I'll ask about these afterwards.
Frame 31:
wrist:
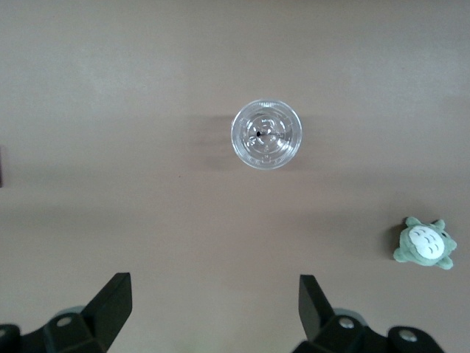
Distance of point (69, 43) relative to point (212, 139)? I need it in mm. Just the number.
309
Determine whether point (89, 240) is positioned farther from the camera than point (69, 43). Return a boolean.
True
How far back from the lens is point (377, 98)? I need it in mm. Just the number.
520
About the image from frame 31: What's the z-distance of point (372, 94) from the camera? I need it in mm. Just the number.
519
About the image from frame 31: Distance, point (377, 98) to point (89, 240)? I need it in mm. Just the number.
634
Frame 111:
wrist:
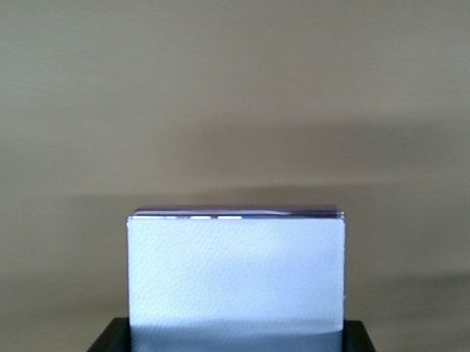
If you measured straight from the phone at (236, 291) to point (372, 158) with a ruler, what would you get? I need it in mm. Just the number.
130
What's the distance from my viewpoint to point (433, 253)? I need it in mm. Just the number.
239
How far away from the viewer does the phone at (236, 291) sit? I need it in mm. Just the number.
137
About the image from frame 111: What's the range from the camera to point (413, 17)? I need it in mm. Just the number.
216
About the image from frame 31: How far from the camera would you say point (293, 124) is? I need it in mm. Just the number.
398
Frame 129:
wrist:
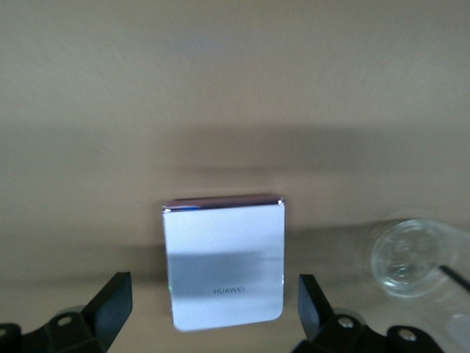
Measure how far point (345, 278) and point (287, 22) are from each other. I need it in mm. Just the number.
181
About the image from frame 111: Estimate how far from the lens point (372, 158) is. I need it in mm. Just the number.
228
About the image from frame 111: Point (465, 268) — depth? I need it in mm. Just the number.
241
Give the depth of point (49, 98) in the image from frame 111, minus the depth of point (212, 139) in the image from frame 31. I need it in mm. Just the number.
-323
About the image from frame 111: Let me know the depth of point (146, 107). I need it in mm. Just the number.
222
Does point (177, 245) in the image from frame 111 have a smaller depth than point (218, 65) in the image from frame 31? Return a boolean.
True
